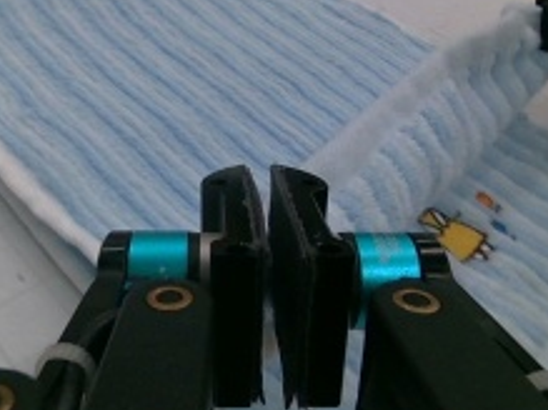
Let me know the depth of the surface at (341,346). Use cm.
I'd say 8.4 cm.

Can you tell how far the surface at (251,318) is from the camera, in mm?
83 mm.

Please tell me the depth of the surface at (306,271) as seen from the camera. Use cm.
Its depth is about 8.1 cm.

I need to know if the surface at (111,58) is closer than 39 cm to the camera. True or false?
true

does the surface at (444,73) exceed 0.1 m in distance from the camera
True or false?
true

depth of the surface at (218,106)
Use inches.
Roughly 9.4 in.

